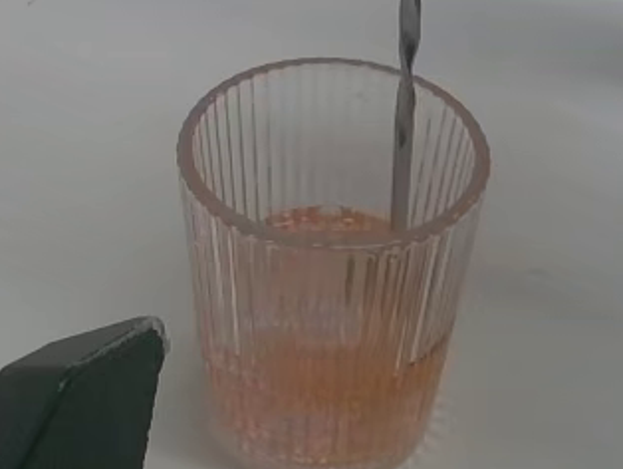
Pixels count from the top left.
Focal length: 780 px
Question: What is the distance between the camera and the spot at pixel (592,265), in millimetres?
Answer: 275 millimetres.

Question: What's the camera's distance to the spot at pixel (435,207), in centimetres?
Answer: 19.4 centimetres.

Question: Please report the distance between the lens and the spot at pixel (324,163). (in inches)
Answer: 8.2 inches.

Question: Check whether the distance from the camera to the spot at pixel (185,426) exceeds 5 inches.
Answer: Yes.

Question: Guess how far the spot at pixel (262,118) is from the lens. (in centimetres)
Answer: 19.7 centimetres.

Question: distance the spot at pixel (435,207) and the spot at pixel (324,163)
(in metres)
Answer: 0.033 metres.

